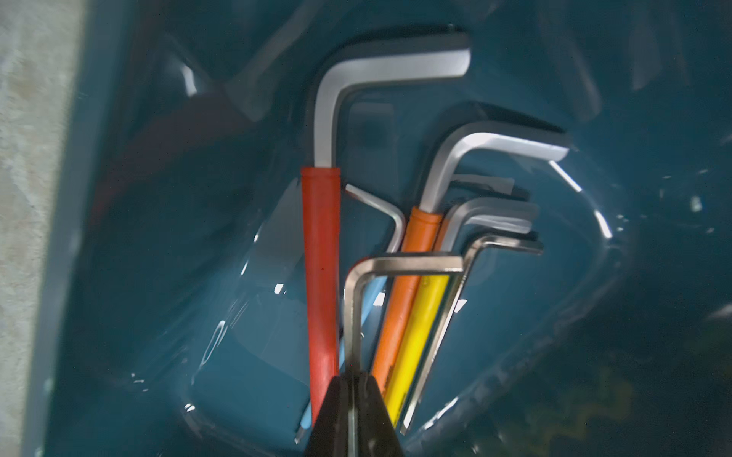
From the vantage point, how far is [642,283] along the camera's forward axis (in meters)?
0.092

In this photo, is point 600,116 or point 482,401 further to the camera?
point 482,401

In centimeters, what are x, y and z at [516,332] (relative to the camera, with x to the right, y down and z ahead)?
(7.3, 4.2, 11.8)

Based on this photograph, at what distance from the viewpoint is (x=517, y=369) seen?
0.121 meters

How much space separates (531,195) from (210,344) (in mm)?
161

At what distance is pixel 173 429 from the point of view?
0.141 metres

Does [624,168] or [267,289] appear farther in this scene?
[267,289]

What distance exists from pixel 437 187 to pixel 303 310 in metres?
0.081

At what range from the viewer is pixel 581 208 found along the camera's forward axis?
9.5 cm

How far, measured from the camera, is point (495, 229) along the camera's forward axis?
102mm

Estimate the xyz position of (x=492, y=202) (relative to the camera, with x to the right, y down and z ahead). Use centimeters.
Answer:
(5.1, -1.2, 9.8)

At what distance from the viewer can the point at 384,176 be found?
0.098m

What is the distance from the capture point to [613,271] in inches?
3.91

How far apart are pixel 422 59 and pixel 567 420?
13.3cm

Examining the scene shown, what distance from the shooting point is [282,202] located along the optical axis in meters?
0.104

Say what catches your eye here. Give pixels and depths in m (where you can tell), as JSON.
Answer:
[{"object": "storage box", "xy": [158, 277]}, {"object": "bare steel hex key", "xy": [400, 263], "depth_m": 0.085}, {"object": "sleeved keys", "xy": [321, 257], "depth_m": 0.097}]

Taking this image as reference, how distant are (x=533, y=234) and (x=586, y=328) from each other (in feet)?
0.145

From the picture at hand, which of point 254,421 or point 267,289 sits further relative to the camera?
point 254,421
